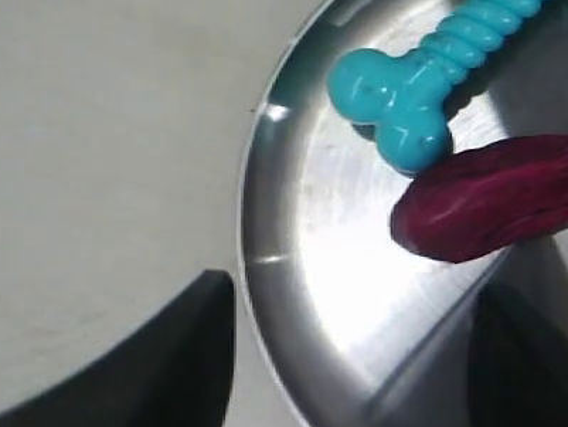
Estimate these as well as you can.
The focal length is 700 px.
- closer to camera: pixel <504, 4> or pixel <163, 382>?
- pixel <163, 382>
- I'm trying to figure out how much farther back pixel <77, 64> is than the bone near <483, 17>. Any idea? I need it in inches.
- 3.6 inches
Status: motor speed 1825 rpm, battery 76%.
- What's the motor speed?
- The motor speed is 1825 rpm.
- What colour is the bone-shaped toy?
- The bone-shaped toy is turquoise.
- How far is the plate near <342, 268> from where the picture was taken? I need it in inches.
- 12.1 inches
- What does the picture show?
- A shiny metal plate holds a turquoise toy bone and a dark red, elongated object, with dark gripper fingers at the bottom of the view.
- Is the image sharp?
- No, the image is rather soft, and the dark gripper fingers are blurry.
